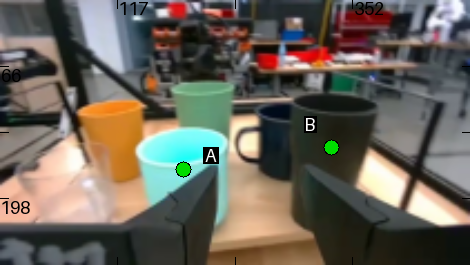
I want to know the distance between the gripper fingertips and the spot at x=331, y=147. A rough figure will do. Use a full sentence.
The spot at x=331, y=147 lies roughly 4 inches from the fingertips.
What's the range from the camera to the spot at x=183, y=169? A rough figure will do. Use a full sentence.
The camera is separated from the spot at x=183, y=169 by 8 inches.
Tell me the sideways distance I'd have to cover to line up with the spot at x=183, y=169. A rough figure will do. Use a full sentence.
To be in line with the spot at x=183, y=169, the fingertips should slide 2 inches left.
